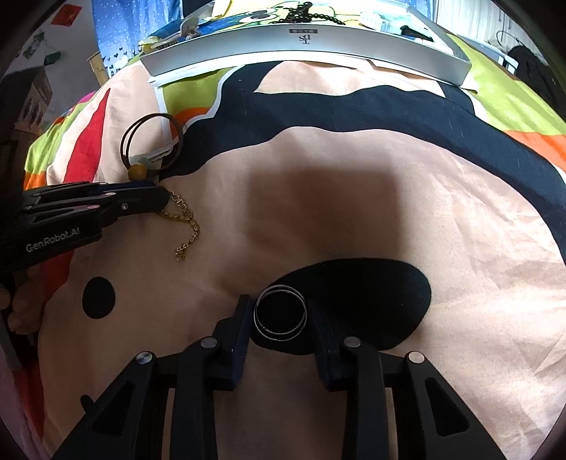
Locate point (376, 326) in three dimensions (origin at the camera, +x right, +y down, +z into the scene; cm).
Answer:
(4.9, 4.0, 9.7)

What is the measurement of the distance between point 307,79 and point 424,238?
0.149 meters

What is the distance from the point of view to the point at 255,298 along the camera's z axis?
118 mm

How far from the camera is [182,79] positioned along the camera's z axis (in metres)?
0.156

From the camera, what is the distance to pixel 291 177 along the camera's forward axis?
0.122m

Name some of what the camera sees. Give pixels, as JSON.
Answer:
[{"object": "chain", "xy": [184, 219]}]

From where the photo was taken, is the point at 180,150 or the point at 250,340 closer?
the point at 250,340

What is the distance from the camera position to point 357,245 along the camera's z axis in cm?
10.9

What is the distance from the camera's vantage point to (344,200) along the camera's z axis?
0.112 m

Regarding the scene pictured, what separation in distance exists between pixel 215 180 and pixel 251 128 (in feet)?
0.145

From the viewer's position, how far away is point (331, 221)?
0.114 metres

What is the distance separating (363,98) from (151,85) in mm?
225

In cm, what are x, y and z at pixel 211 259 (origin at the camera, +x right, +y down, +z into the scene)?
(-4.3, 0.8, 13.2)

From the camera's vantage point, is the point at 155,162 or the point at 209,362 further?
the point at 155,162

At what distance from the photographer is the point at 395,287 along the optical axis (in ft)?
0.319

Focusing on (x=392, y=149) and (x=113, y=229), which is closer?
(x=392, y=149)

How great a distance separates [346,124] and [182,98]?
155 mm

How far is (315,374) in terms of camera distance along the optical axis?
90 mm
